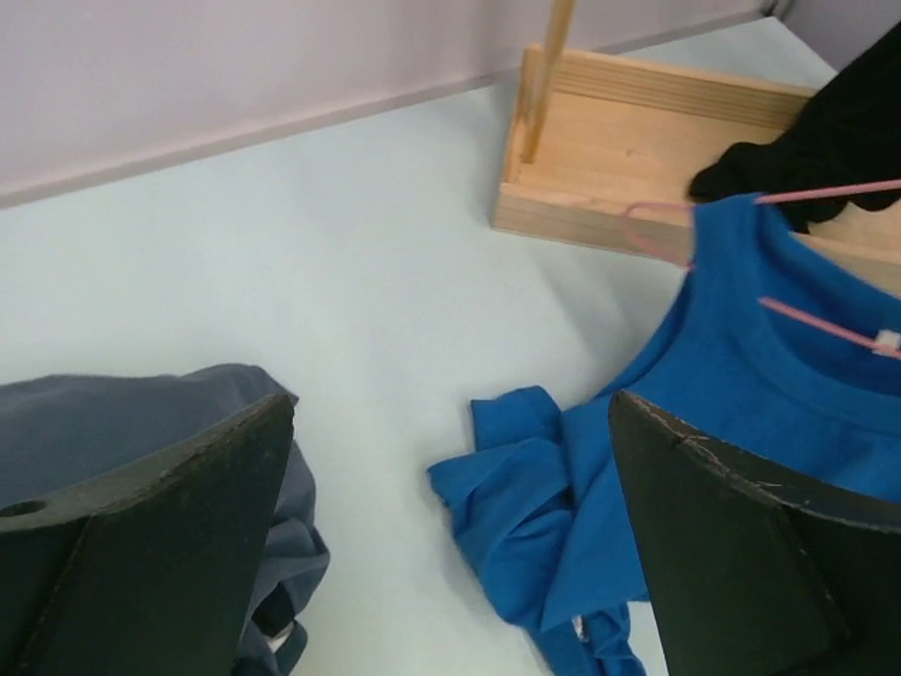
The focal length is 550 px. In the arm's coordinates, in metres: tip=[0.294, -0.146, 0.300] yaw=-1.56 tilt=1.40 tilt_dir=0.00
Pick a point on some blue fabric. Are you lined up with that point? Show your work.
Blue fabric: at (796, 395)
Spot straight below the gripper: (430, 564)
Offset right in the image ≈ 0.251 m
Offset up in the image ≈ 0.097 m
Image right, in the arm's axes = (cos(yaw), sin(yaw)) = (cos(-1.56), sin(-1.56)) = (0.011, -1.000)
Image up, in the arm's axes = (-sin(yaw), cos(yaw)) = (1.000, 0.011)
Move = offset right × image right + offset up × image up = 0.251 × (0.011, -1.000) + 0.097 × (1.000, 0.011) = (0.100, -0.250) m
Target = tip + move = (0.294, -0.146) + (0.100, -0.250) = (0.394, -0.396) m
Length of the move = √(0.100² + (-0.250)²) = 0.269 m
Lined up (within 0.02 m)? 0.269 ≥ 0.02, so no
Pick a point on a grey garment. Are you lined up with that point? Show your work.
Grey garment: at (71, 428)
Spot straight below the gripper: (430, 564)
Offset right in the image ≈ -0.239 m
Offset up in the image ≈ 0.072 m
Image right, in the arm's axes = (cos(yaw), sin(yaw)) = (cos(-1.56), sin(-1.56)) = (0.011, -1.000)
Image up, in the arm's axes = (-sin(yaw), cos(yaw)) = (1.000, 0.011)
Move = offset right × image right + offset up × image up = -0.239 × (0.011, -1.000) + 0.072 × (1.000, 0.011) = (0.069, 0.240) m
Target = tip + move = (0.294, -0.146) + (0.069, 0.240) = (0.363, 0.094) m
Length of the move = √(0.069² + 0.240²) = 0.250 m
Lined up (within 0.02 m)? 0.250 ≥ 0.02, so no
